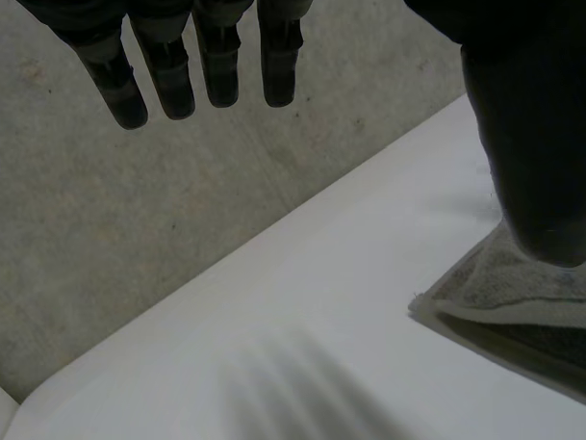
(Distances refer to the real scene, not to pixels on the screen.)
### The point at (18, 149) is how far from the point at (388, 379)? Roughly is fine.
61cm

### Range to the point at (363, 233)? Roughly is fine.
50cm

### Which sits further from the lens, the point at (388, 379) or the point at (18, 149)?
The point at (18, 149)

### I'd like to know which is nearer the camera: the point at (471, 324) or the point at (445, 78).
The point at (471, 324)

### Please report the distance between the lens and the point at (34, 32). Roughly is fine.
56cm

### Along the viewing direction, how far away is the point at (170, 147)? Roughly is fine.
65cm

